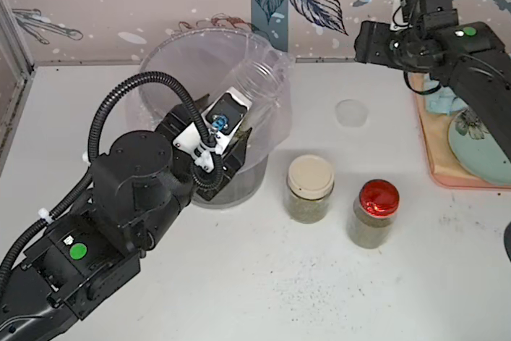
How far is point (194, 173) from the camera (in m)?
0.569
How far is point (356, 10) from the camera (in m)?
1.201
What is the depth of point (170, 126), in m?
0.578
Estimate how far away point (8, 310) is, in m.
0.449
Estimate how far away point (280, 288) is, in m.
0.891
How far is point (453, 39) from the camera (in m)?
0.648
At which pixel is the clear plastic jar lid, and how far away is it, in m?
(350, 113), 1.154 m
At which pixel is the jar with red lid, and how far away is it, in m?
(376, 200), 0.855 m
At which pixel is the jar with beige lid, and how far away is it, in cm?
(309, 177), 91.0 cm
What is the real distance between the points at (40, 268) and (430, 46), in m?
0.506
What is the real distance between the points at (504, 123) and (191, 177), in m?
0.348
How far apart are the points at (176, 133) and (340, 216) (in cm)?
51.0
